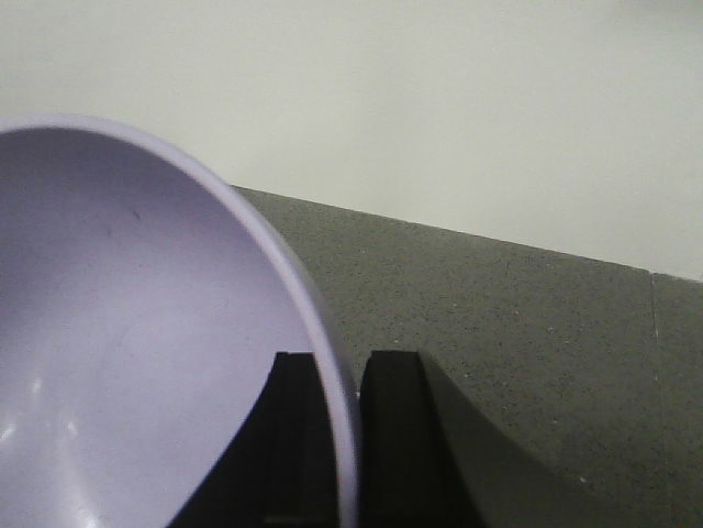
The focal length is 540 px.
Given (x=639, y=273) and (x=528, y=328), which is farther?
(x=639, y=273)

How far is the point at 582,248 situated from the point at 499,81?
0.211 meters

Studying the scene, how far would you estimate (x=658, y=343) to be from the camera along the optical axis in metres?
0.508

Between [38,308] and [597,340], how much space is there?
0.484 meters

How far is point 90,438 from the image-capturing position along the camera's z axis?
0.471ft

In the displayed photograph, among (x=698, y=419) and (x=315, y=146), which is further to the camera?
(x=315, y=146)

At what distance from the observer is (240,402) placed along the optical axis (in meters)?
0.136

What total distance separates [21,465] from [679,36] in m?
0.567

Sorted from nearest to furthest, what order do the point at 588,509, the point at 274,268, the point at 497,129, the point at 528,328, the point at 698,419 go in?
the point at 588,509
the point at 274,268
the point at 698,419
the point at 528,328
the point at 497,129

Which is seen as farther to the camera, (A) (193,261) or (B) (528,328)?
(B) (528,328)

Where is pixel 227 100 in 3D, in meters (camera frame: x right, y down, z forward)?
(-0.158, -0.188, 0.707)

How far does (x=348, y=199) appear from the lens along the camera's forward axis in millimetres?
710

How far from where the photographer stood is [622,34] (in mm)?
504

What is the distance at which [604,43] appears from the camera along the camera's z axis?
513 mm

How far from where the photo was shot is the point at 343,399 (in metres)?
0.087

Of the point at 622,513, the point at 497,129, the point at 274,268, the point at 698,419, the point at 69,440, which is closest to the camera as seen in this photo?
the point at 274,268

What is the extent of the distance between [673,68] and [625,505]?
1.239ft

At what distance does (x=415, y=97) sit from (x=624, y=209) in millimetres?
253

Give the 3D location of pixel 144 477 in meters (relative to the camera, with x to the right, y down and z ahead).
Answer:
(-0.052, 0.058, 0.139)

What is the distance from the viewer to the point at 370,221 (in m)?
0.691

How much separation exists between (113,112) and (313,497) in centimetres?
82.9

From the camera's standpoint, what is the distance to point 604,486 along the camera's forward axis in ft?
1.267

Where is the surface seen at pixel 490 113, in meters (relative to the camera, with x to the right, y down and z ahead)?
(0.149, -0.141, 0.584)
